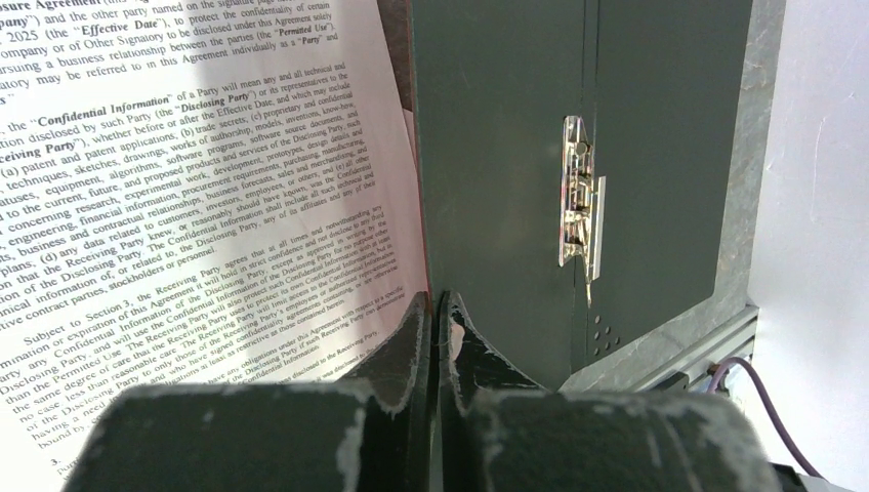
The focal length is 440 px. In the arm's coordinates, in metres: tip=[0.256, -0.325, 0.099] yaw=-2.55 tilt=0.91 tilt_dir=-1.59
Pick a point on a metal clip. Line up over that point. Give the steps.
Metal clip: pixel (583, 189)
Spot straight below the gripper: (335, 261)
Error right in the picture: about 0.187 m
Error up in the picture: about 0.029 m
Picture right, in the arm's axes = (cos(yaw), sin(yaw)) = (cos(-2.55), sin(-2.55)) = (-0.830, -0.558)
Picture up, in the arm's axes = (-sin(yaw), cos(yaw)) = (0.558, -0.830)
Move = error right * picture right + error up * picture up = 0.187 * (-0.830, -0.558) + 0.029 * (0.558, -0.830) = (-0.139, -0.128) m
Goal = tip + move = (0.256, -0.325) + (-0.139, -0.128) = (0.117, -0.453) m
Distance to move = sqrt((-0.139)^2 + (-0.128)^2) = 0.189 m
Lined up before the move (within 0.02 m)? 0.189 >= 0.02, so no
